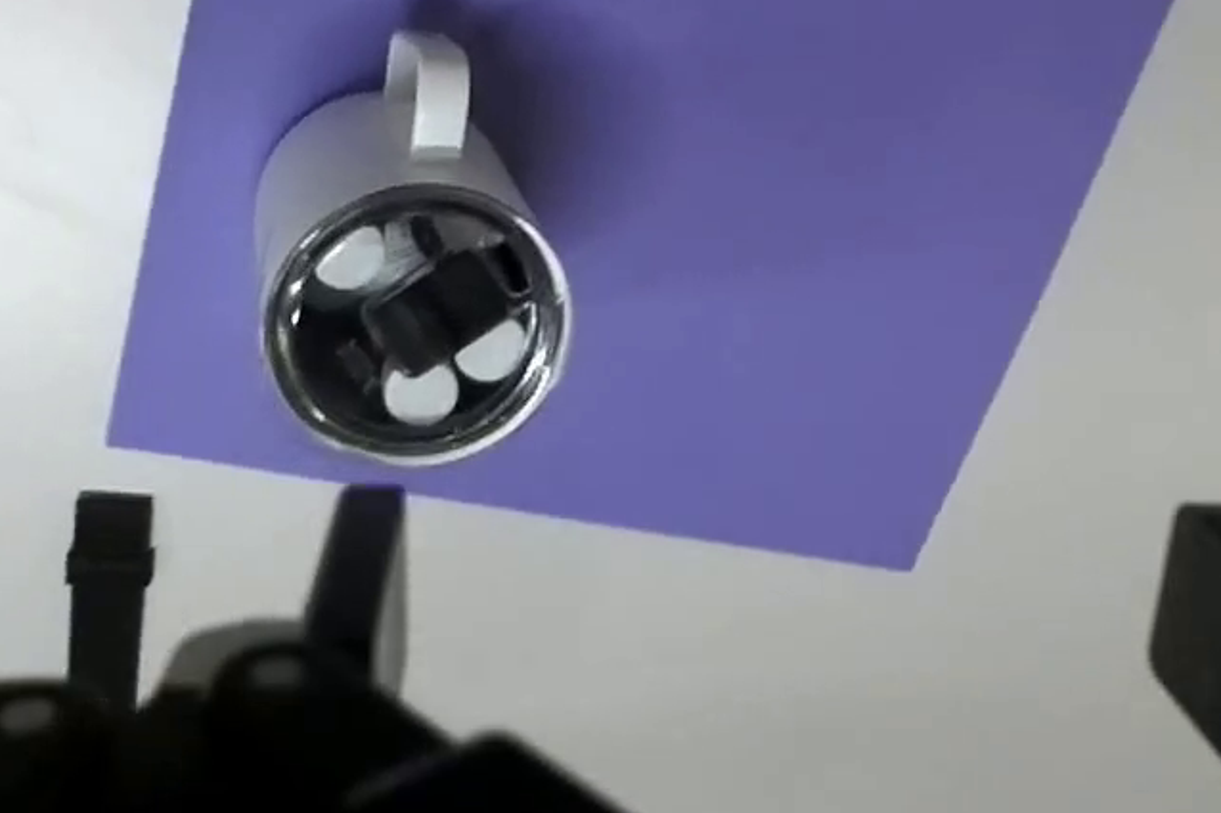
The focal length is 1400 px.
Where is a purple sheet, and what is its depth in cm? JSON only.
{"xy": [827, 167], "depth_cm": 49.8}
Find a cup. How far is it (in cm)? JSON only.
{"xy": [318, 157], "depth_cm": 40.7}
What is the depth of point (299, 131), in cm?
43.7
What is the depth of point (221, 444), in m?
0.500
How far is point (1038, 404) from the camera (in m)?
0.566
